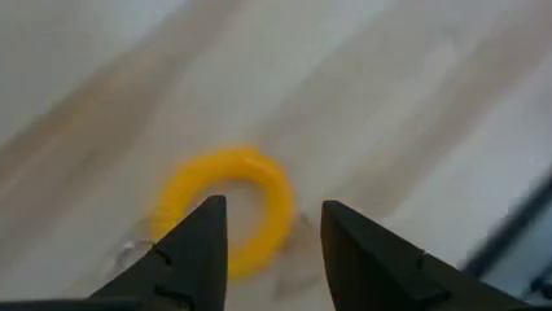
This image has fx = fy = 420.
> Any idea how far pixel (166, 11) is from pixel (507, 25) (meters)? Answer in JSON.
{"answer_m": 0.158}
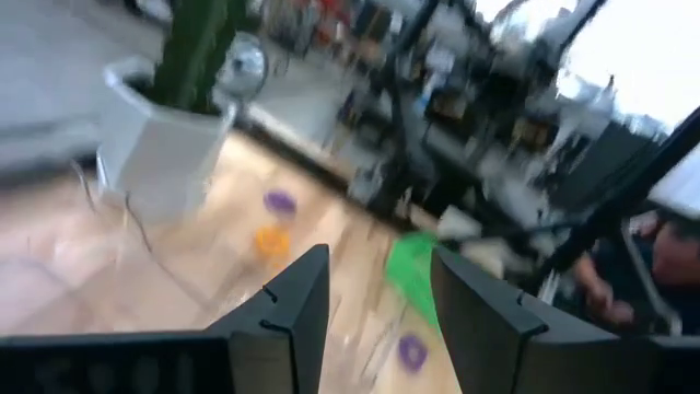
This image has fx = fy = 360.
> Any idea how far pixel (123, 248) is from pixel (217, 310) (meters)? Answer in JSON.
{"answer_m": 0.107}
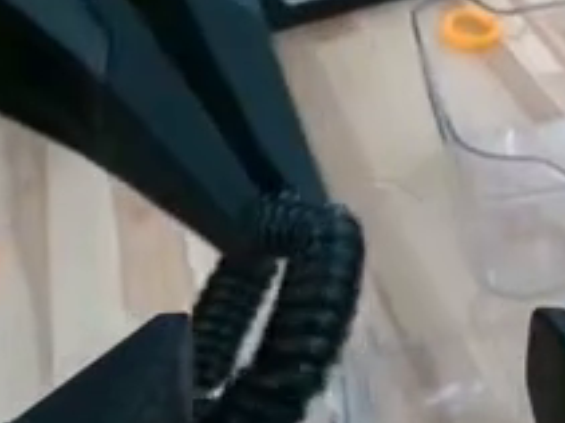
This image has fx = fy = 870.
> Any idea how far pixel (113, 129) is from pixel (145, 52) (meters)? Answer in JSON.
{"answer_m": 0.013}
